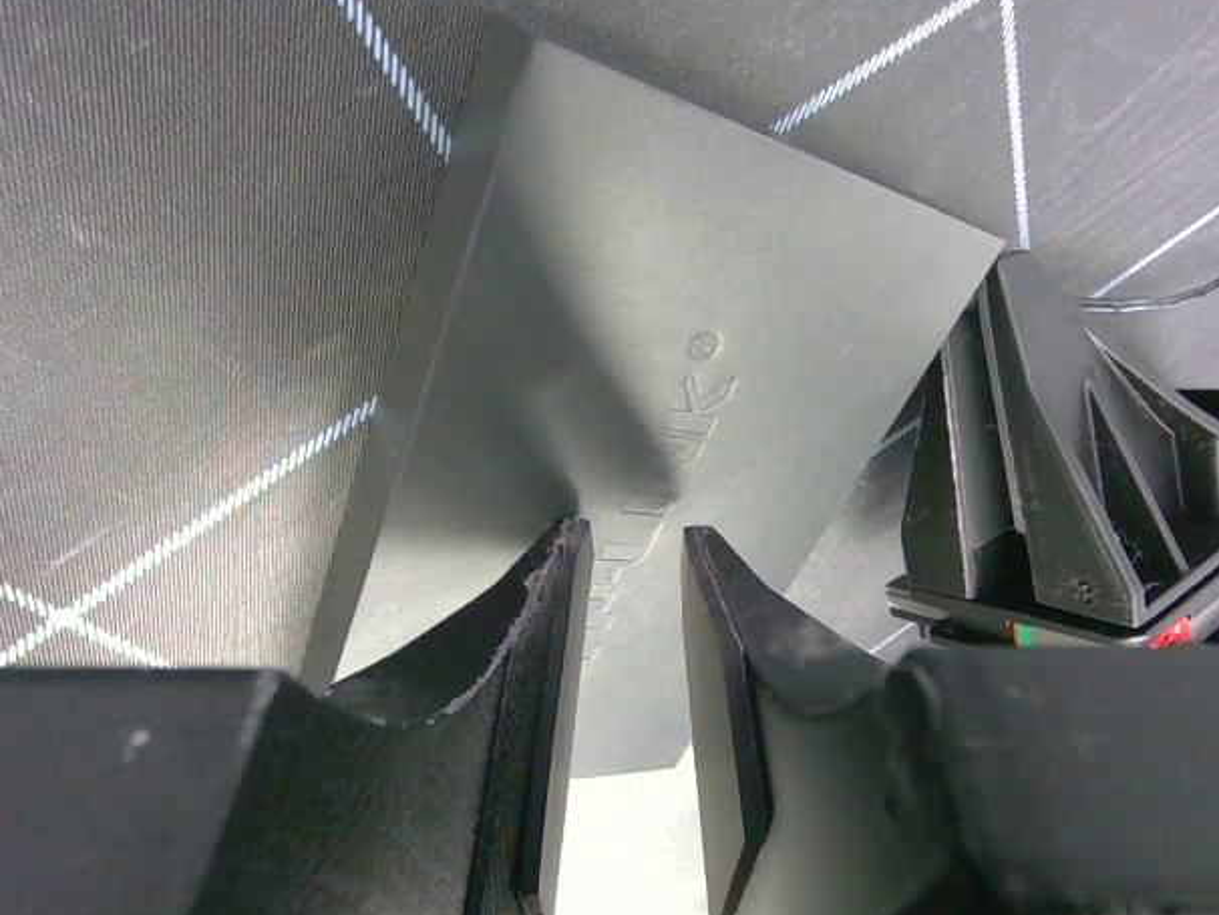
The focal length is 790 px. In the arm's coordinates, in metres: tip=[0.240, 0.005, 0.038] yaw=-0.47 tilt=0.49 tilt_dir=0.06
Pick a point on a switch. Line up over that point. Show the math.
Switch: at (664, 300)
Going straight down, the gripper lands at: (617, 524)
Gap right in the picture ≈ 0.009 m
Gap up in the picture ≈ 0.046 m
Picture right, in the arm's axes = (cos(yaw), sin(yaw)) = (cos(-0.47), sin(-0.47)) = (0.892, -0.453)
Picture up, in the arm's axes = (-sin(yaw), cos(yaw)) = (0.453, 0.892)
Move = gap right × picture right + gap up × picture up = 0.009 × (0.892, -0.453) + 0.046 × (0.453, 0.892) = (0.029, 0.037) m
New position = tip + move = (0.240, 0.005) + (0.029, 0.037) = (0.269, 0.042) m
Distance to move = √(0.029² + 0.037²) = 0.047 m
Lined up before moving (within 0.02 m)? 0.047 ≥ 0.02, so no
